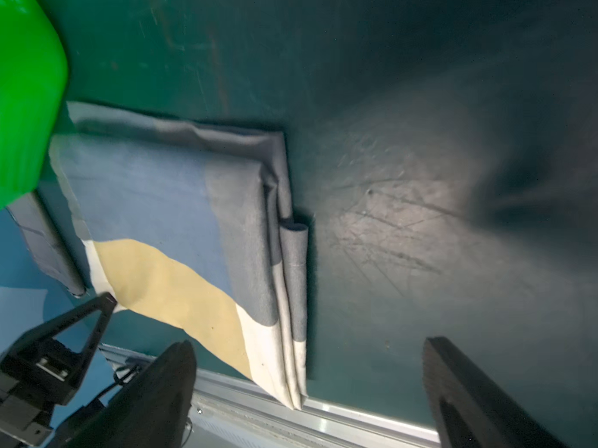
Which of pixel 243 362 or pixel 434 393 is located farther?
pixel 243 362

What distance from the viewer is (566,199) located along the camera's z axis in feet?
0.328

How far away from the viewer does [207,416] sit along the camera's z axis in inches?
17.39

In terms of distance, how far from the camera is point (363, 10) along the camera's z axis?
104 millimetres

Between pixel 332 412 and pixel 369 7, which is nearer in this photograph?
pixel 369 7

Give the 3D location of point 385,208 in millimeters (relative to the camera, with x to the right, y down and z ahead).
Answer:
(41, -7, 137)

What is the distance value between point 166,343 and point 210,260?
0.254 metres

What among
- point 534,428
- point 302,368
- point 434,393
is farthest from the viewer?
point 302,368

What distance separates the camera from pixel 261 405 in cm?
31.9

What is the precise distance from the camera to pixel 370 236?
14.9cm

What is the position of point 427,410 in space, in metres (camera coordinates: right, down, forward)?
(0.079, 0.106, 0.185)

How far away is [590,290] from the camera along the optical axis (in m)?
0.109

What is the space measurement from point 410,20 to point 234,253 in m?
0.144

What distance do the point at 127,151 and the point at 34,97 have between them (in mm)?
98

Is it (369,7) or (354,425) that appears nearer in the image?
(369,7)

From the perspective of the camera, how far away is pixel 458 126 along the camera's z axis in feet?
0.349

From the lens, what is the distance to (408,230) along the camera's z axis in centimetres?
13.6

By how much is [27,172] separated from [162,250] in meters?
0.207

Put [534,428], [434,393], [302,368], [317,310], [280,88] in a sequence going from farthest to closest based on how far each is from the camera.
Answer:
[302,368], [317,310], [280,88], [434,393], [534,428]

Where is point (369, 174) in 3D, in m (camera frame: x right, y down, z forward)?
(0.033, -0.022, 0.134)

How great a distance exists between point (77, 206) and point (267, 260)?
215mm

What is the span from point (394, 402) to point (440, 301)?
0.091 meters

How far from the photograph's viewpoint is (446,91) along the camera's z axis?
103mm
